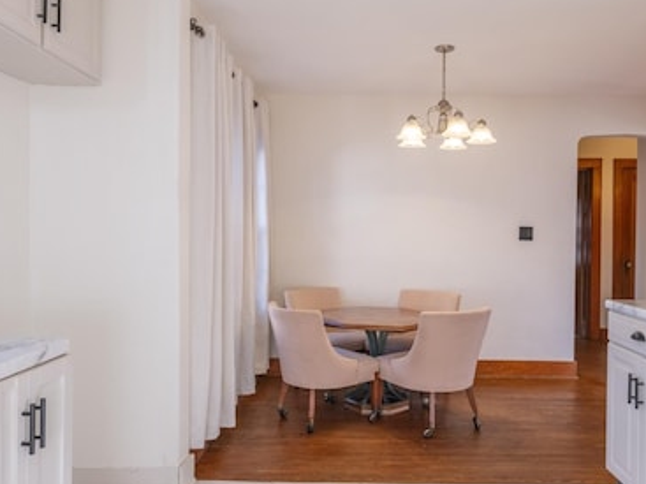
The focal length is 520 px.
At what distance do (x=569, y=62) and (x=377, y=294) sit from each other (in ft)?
7.76

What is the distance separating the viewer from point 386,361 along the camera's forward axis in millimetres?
3349

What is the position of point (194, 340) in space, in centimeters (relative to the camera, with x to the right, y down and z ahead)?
(-66, 52, 279)

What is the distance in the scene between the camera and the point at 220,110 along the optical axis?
3.08 meters

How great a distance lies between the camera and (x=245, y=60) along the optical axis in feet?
12.3

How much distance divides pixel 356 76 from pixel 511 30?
4.37 ft

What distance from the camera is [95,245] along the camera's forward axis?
2447mm

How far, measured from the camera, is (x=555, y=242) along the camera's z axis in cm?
449

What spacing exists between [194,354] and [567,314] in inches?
130

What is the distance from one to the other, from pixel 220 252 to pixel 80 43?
1.33 m

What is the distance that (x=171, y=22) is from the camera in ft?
8.00

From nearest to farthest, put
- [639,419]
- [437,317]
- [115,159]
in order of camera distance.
1. [639,419]
2. [115,159]
3. [437,317]

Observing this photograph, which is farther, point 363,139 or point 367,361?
point 363,139

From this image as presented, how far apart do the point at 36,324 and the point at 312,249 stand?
99.2 inches

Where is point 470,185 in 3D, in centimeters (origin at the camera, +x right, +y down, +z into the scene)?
(132, -50, 454)

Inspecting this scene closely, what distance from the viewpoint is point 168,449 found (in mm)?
2440

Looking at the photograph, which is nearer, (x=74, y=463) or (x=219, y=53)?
(x=74, y=463)

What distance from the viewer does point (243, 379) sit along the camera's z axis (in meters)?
3.94

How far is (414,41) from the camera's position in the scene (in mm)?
3218

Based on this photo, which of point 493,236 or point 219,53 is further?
point 493,236

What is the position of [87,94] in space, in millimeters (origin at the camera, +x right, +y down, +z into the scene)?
(-1062, -674, 2448)

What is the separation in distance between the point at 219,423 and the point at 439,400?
5.56 ft

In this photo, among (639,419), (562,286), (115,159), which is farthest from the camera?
(562,286)
